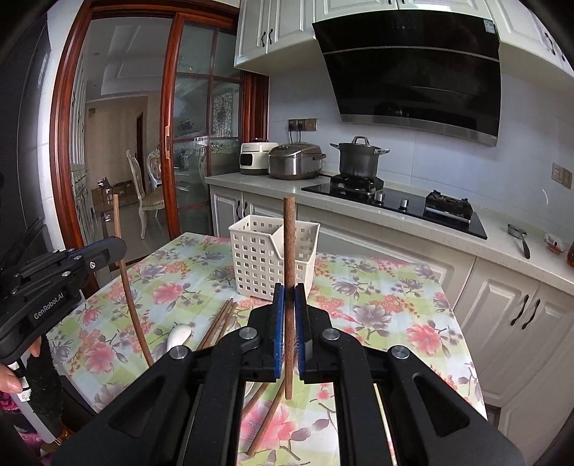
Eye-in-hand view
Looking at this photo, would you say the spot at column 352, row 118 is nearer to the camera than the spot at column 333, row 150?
Yes.
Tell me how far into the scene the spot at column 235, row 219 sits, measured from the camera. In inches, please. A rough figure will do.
52
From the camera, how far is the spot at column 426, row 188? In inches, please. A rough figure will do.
41
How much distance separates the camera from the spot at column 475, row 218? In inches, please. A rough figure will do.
27
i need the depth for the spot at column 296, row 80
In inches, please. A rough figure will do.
53
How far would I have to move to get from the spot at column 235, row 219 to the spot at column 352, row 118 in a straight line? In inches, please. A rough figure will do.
36
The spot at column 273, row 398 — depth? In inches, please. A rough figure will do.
9
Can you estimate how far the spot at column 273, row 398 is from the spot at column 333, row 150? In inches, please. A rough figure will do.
56
